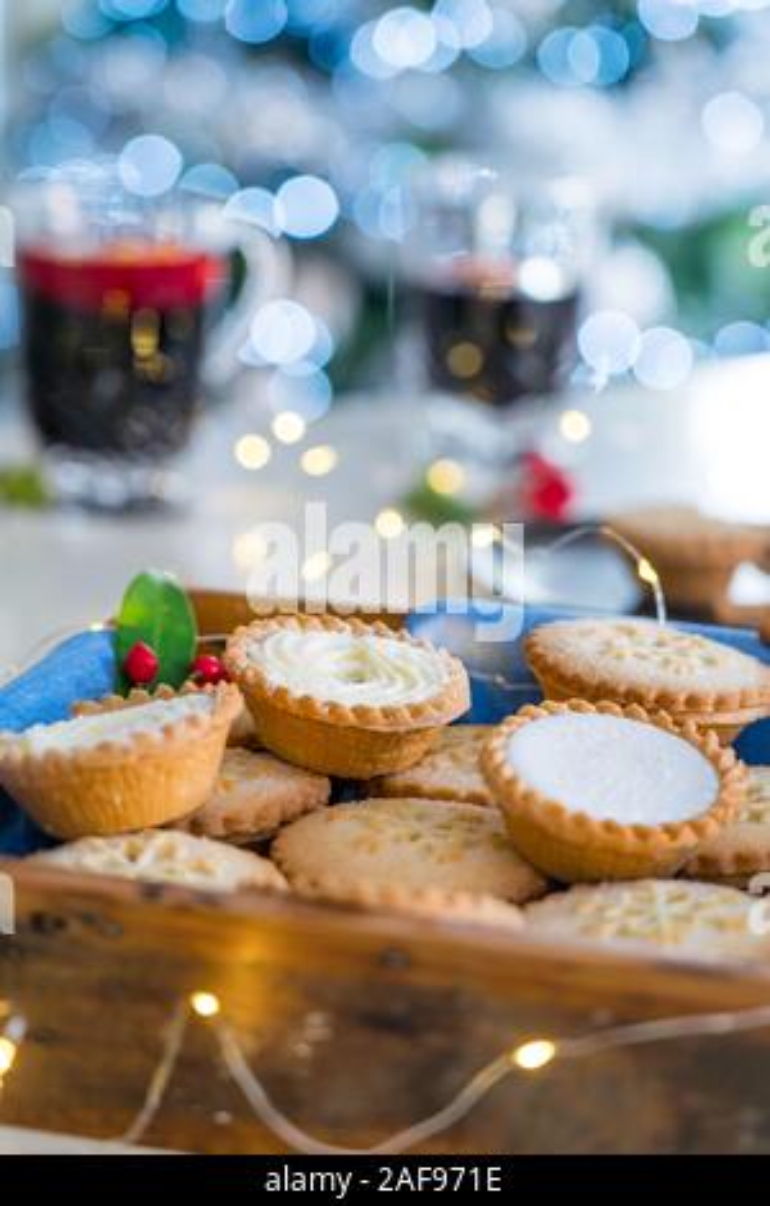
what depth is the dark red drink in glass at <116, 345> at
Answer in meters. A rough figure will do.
1.22 m

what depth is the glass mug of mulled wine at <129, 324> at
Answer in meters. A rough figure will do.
1.21 m

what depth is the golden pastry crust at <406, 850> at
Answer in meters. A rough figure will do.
0.74 m

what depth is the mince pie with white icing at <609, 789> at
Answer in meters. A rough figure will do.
0.74 m

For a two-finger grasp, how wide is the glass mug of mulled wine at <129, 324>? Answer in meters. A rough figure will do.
0.13 m

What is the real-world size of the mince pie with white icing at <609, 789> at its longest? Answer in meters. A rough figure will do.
0.06 m

